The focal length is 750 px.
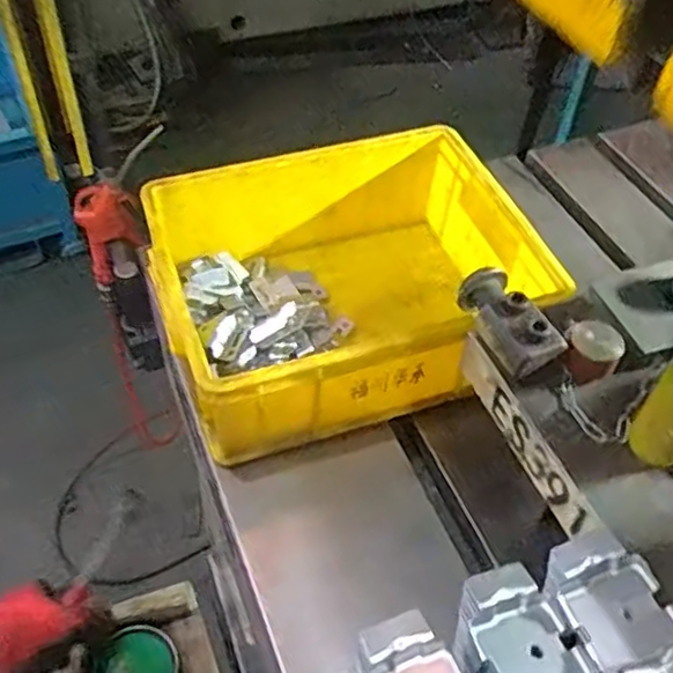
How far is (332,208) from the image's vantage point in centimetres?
81.9

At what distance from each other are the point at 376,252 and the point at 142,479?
1.202 metres

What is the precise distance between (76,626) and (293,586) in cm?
17.5

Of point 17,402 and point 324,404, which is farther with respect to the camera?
point 17,402

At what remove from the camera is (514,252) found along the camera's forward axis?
738 mm

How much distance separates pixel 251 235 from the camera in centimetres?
80.4

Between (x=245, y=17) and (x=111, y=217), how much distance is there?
6.787ft

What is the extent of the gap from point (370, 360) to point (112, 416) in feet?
4.665

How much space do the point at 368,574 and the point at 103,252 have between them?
0.470 m

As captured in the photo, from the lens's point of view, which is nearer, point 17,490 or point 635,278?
point 635,278

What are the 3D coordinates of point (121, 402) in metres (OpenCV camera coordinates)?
(-0.540, 0.166, 1.888)

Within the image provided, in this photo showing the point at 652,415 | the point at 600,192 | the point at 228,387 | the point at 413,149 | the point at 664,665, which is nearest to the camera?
the point at 664,665

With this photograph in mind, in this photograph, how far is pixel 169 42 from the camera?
97.47 inches

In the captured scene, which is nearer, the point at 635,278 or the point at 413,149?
the point at 635,278

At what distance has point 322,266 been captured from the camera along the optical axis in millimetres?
827

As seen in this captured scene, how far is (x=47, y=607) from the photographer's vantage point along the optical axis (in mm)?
595

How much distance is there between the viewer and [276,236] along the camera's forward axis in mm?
817

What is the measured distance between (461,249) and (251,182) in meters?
0.240

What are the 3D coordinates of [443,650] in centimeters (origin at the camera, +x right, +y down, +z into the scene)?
(5.9, 17.5, 43.5)

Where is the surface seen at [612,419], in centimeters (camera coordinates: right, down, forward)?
(21.0, 6.2, 58.6)

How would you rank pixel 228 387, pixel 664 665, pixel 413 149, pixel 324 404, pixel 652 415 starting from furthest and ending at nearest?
pixel 413 149 > pixel 324 404 > pixel 228 387 > pixel 652 415 > pixel 664 665

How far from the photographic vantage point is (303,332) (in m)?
0.719

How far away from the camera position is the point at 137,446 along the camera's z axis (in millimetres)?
1823
